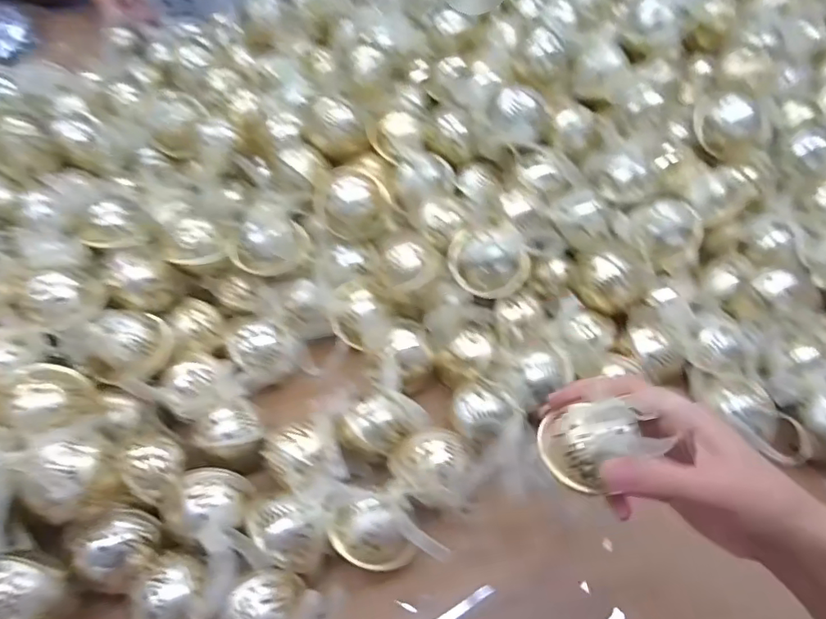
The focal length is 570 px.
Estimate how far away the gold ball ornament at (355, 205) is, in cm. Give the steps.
Edge pixels: (355, 167), (355, 243)
True size ~ 6.8 cm
Apparent size = 243 - 167 = 76 px
Depth = focal length * true size / apparent size = 570 * 6.8 / 76 = 51.0 cm
